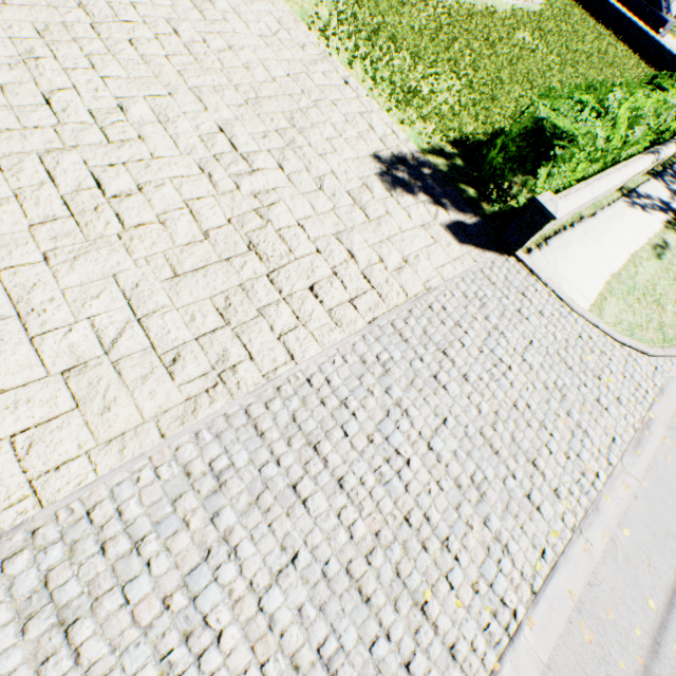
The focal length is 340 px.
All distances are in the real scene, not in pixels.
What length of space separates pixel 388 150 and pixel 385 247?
7.82ft

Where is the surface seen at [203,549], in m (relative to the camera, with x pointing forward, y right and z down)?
(2.71, -1.08, 1.70)

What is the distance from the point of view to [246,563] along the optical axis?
275 cm

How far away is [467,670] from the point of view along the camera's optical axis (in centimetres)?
291

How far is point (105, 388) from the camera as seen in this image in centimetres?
303

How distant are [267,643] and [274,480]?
1.15 metres

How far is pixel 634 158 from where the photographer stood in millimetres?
7734

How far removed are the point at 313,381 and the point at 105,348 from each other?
202 centimetres

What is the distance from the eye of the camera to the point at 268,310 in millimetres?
3906

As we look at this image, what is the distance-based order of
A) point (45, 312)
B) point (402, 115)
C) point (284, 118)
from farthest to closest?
point (402, 115)
point (284, 118)
point (45, 312)

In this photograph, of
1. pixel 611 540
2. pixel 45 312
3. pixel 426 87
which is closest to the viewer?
pixel 45 312

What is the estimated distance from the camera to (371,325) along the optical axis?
425 cm

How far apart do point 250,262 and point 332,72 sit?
5.19 meters

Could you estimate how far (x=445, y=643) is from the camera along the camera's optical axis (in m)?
2.93

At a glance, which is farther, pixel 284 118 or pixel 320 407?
pixel 284 118

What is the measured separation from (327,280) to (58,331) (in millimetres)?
2833

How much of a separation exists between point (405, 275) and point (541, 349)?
2.30 metres

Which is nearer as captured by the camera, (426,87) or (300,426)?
(300,426)

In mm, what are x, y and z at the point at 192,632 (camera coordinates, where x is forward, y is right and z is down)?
(2465, -1059, 2145)

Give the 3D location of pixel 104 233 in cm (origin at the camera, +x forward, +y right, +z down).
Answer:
(368, -255, -113)

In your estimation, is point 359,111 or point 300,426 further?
point 359,111

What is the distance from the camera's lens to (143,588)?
250 centimetres

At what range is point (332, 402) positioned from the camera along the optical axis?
3.62 metres
